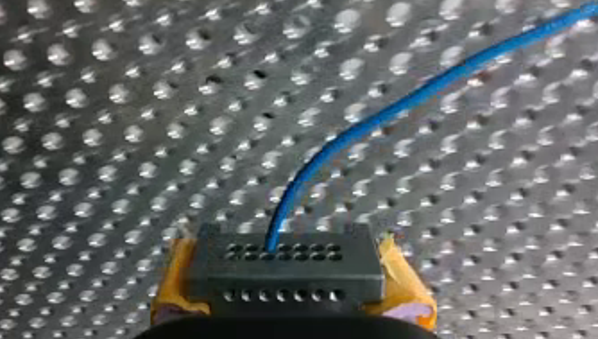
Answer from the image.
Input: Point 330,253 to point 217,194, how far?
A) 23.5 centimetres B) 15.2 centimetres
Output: B)
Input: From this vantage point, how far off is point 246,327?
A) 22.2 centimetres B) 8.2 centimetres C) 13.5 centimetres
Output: B)
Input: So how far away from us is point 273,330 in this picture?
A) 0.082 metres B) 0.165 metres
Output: A)
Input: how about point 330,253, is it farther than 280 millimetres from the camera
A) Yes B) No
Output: B)
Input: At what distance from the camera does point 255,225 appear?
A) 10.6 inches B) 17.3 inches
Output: A)
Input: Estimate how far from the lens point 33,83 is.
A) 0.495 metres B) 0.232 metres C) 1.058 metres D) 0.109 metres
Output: B)
